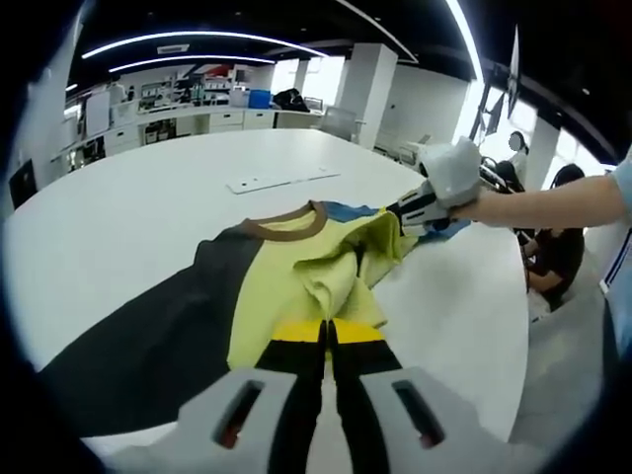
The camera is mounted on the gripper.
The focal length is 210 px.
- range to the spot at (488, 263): 34.1 centimeters
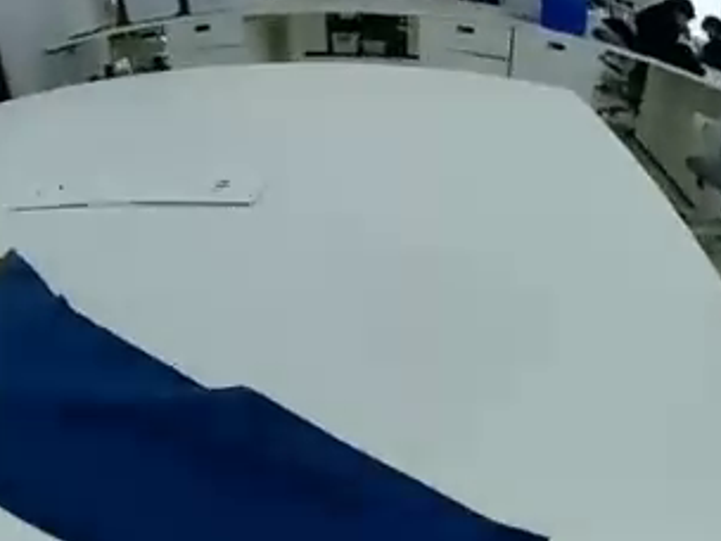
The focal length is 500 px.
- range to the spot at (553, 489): 21.6 centimeters
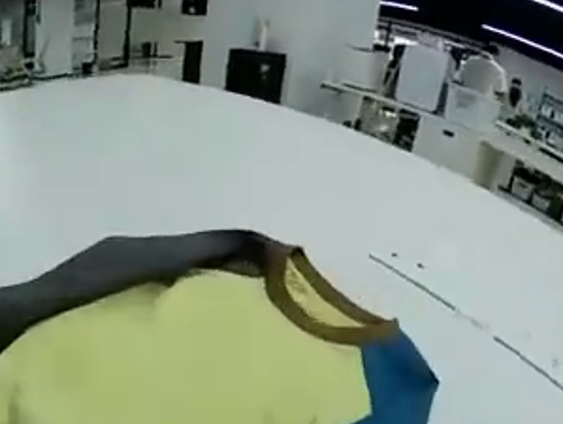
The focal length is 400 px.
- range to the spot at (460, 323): 37.1 centimeters
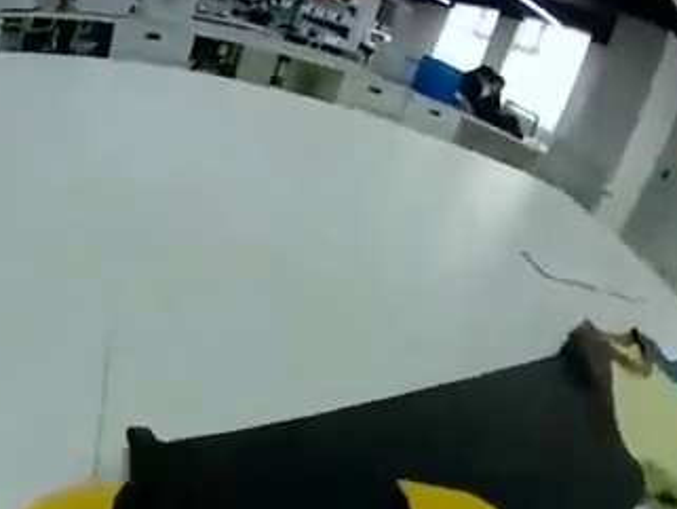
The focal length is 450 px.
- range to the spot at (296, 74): 287.9 centimeters
